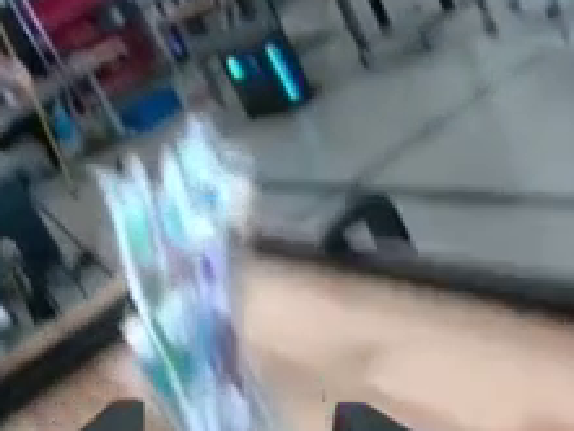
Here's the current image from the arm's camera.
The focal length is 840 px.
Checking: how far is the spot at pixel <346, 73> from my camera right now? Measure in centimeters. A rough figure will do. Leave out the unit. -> 565
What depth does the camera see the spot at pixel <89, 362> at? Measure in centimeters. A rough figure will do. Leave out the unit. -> 77
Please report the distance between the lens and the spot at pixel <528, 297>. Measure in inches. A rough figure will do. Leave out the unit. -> 21
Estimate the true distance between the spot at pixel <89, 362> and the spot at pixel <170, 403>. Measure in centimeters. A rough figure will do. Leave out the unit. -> 30
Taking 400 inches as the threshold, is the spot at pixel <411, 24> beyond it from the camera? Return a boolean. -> false
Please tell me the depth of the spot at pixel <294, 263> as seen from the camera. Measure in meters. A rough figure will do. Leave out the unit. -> 0.77
